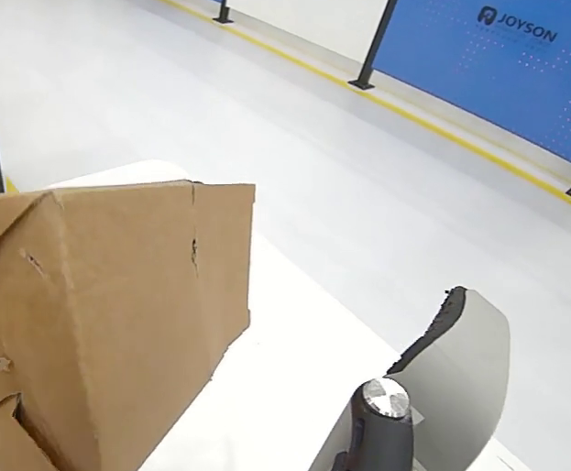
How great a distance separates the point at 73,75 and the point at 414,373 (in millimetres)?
2683

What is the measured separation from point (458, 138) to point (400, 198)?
2.821 feet

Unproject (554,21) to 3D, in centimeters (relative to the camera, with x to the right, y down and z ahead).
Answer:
(125.5, -100.8, 243.9)

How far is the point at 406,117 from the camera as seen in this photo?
2.855 m

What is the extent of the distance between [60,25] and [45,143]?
62.33 inches

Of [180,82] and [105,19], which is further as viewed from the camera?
[105,19]

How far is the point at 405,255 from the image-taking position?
182.1 cm

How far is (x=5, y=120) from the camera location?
1816 millimetres

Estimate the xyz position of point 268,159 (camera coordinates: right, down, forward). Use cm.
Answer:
(-11.5, -33.8, 211.2)

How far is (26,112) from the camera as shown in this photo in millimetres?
1906

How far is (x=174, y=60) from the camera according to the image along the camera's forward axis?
9.093 ft

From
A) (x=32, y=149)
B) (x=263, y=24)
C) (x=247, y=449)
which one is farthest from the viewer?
(x=263, y=24)

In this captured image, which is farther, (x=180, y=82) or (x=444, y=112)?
(x=444, y=112)

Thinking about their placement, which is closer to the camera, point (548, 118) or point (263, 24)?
point (548, 118)

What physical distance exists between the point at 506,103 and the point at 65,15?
113.96 inches

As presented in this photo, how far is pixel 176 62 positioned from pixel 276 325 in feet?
8.602

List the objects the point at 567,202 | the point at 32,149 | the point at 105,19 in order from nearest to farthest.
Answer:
the point at 32,149 < the point at 567,202 < the point at 105,19

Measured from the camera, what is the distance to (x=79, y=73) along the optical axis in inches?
91.82

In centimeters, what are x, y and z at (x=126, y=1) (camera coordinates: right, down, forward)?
(-131.9, -192.4, 351.2)

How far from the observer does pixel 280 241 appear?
1.681 metres

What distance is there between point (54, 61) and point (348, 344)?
260.0 cm

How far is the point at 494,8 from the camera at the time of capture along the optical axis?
8.419ft

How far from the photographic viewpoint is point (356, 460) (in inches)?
2.93
